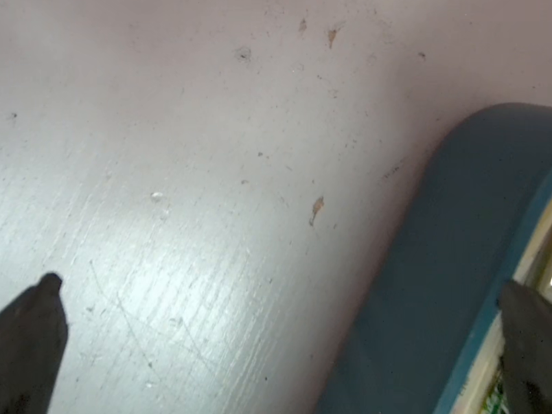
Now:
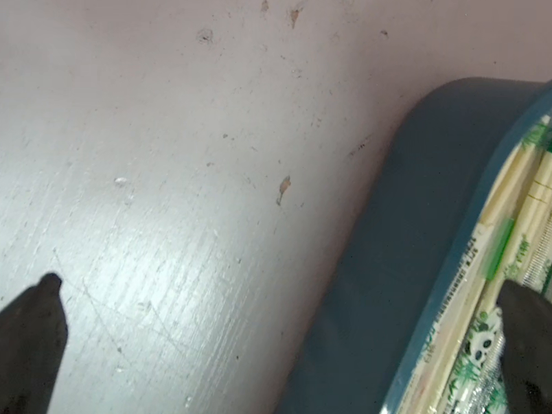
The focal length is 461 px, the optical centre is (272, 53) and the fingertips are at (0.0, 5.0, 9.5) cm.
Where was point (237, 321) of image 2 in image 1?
[267, 341]
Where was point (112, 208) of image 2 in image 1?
[148, 222]
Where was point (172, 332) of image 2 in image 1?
[202, 350]
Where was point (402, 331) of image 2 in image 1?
[442, 364]
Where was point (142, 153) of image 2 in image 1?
[178, 169]
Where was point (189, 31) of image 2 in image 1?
[228, 49]
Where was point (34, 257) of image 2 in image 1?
[71, 268]
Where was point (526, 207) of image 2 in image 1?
out of view
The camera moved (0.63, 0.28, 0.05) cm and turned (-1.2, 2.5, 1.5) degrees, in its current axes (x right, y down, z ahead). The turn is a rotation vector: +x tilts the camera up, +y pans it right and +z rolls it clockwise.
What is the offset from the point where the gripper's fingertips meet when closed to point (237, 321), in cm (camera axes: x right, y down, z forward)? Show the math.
Match in image 1: (267, 341)
Lens distortion: small
Corrected for the turn = (267, 341) rotated by (1.2, -2.5, -1.5) degrees = (254, 328)
Disparity in x = 254 - 237 = 17 px
Pixels from centre = 254 - 272 = -18 px
Depth = (focal length × move right - pixels from centre × move ahead) / disparity = (461 × 0.63 - (-18) × 0.05) / 17 = (290.43 - (-0.9)) / 17 = 291.33 / 17 = 17.1 cm
Right of the camera ≈ -1.3 cm
Down from the camera ≈ 9.3 cm
From the fingertips = (right, down, depth) - fingertips = (-1.3, 9.3, 17.1) - (0.0, 5.0, 9.5) = (-1.3, 4.3, 7.6) cm
Between the fingers? no
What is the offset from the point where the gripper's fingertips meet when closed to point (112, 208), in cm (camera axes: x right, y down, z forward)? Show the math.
Match in image 1: (148, 222)
Lens distortion: small
Corrected for the turn = (148, 222) rotated by (1.2, -2.5, -1.5) degrees = (132, 217)
Disparity in x = 132 - 112 = 20 px
Pixels from centre = 132 - 272 = -140 px
Depth = (focal length × move right - pixels from centre × move ahead) / disparity = (461 × 0.63 - (-140) × 0.05) / 20 = (290.43 - (-7)) / 20 = 297.43 / 20 = 14.9 cm
Right of the camera ≈ -5.1 cm
Down from the camera ≈ 4.7 cm
From the fingertips = (right, down, depth) - fingertips = (-5.1, 4.7, 14.9) - (0.0, 5.0, 9.5) = (-5.1, -0.3, 5.4) cm
Between the fingers? no
